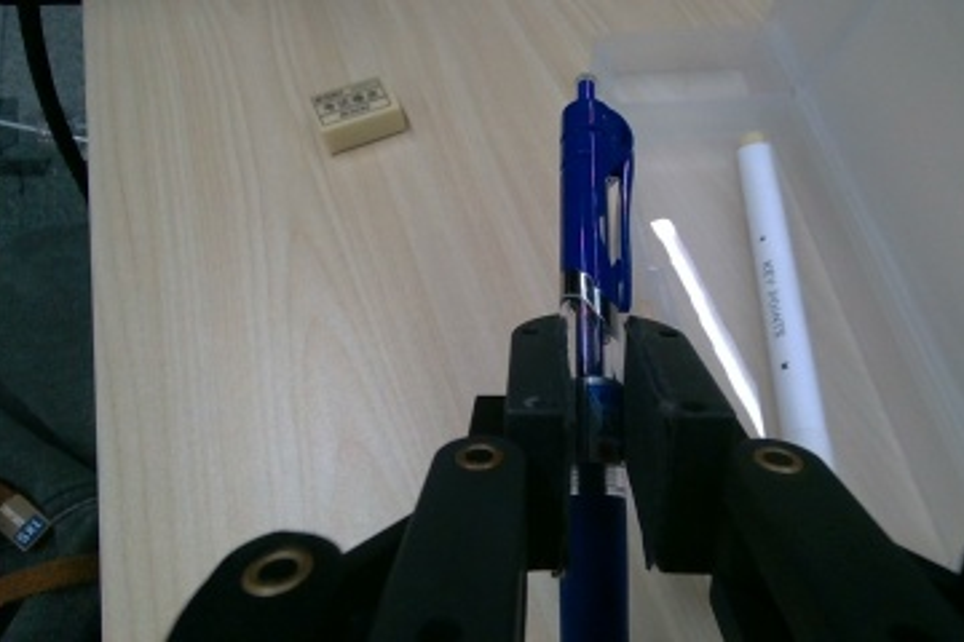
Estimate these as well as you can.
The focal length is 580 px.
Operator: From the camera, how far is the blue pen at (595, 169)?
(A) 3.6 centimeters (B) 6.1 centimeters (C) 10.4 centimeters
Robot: (C) 10.4 centimeters
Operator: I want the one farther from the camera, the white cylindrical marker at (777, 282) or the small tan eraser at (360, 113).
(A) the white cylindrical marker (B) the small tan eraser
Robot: (B) the small tan eraser
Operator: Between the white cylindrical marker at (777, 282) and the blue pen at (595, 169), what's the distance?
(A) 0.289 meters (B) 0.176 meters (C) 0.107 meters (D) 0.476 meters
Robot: (C) 0.107 meters
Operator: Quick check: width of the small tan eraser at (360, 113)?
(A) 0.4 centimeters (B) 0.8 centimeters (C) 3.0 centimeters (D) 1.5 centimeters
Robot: (C) 3.0 centimeters
